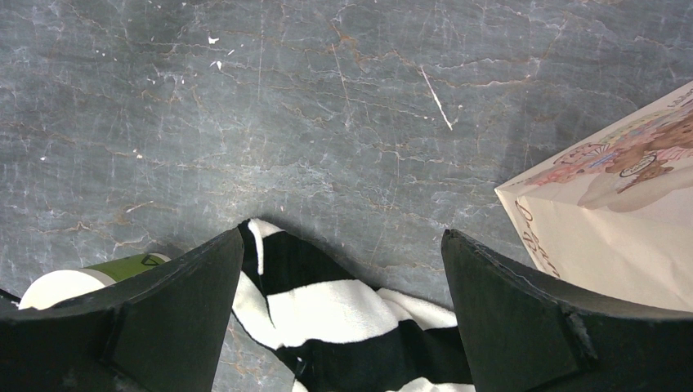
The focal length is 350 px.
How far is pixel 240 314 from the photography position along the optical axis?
1.169ft

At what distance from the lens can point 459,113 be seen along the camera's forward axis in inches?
13.53

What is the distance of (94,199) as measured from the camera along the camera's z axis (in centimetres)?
38.1

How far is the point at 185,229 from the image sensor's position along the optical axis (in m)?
0.376

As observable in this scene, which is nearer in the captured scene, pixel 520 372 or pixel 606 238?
pixel 520 372

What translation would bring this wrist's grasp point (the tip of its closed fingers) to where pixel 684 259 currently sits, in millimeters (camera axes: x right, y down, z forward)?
(150, 10, 4)

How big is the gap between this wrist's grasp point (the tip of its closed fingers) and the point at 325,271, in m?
0.189

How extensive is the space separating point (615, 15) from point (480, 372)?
375mm

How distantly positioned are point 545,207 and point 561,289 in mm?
193

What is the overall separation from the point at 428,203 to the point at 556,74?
17.2 cm

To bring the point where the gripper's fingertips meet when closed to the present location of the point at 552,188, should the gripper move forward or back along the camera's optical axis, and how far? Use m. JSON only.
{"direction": "forward", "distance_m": 0.106}

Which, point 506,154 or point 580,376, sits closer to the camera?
point 580,376

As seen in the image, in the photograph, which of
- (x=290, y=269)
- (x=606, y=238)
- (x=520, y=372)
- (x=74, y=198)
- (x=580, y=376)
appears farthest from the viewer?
(x=74, y=198)

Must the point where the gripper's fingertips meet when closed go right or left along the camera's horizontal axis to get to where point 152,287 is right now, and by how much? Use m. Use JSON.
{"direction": "left", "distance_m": 0.045}

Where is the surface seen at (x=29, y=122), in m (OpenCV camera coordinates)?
(-0.341, -0.080, 0.379)

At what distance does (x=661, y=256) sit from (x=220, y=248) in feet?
0.646

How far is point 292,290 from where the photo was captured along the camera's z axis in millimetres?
330

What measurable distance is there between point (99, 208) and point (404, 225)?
1.080 feet

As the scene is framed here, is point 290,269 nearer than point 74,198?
Yes

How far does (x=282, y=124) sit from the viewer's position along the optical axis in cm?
35.8

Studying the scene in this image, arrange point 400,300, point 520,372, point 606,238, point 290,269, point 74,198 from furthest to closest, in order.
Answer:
point 74,198, point 400,300, point 290,269, point 606,238, point 520,372

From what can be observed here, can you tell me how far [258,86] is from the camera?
1.168ft

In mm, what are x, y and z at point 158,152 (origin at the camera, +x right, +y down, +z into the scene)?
(-196, -47, 370)

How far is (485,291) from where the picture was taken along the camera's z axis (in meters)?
0.104

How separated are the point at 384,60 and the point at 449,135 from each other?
9.7 cm

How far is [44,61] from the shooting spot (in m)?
0.371

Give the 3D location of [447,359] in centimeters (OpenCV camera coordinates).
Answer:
(9.7, 15.4, 33.2)
